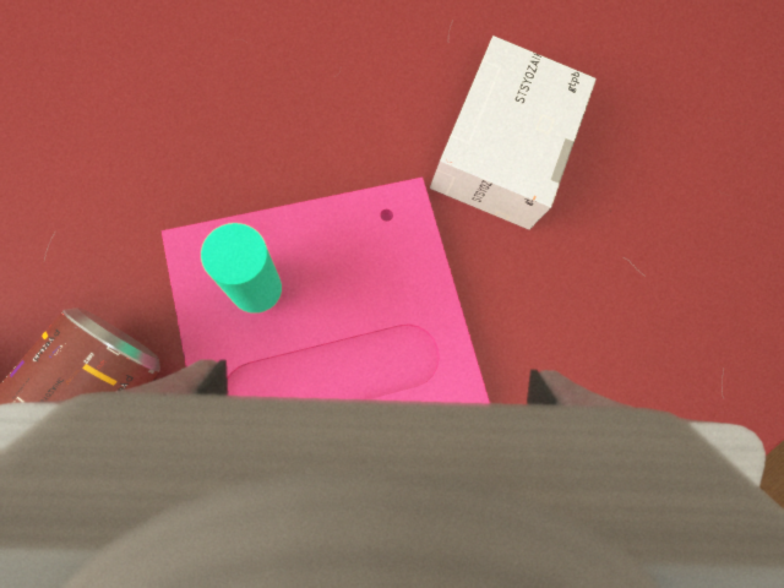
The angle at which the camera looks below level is 75 deg.
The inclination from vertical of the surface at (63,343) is 75 deg.
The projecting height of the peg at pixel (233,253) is 0.063 metres.
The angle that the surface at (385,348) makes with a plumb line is 90 deg.
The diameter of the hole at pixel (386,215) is 0.008 metres.
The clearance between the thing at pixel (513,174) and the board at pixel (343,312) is 0.005 metres.
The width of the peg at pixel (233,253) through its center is 0.028 metres.
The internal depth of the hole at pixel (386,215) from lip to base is 0.007 metres.
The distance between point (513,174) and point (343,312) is 0.123 metres.
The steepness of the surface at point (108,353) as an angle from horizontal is 27 deg.
